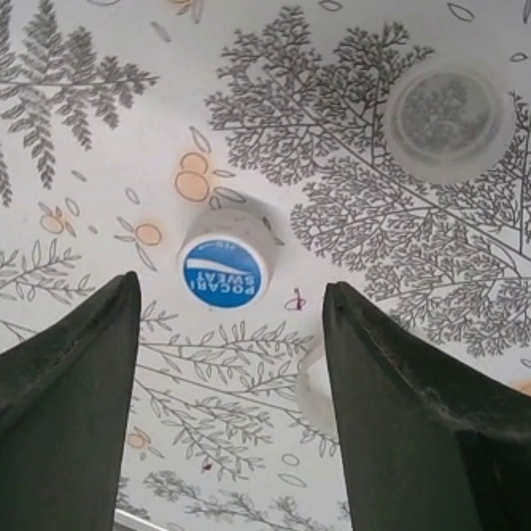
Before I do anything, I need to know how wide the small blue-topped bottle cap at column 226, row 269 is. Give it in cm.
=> roughly 2.8 cm
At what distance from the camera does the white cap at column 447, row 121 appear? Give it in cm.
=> Roughly 17.2 cm.
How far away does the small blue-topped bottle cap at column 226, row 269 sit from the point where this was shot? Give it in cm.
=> About 19.0 cm.
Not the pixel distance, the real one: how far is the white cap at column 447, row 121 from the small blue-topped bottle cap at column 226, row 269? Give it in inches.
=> 3.0 in
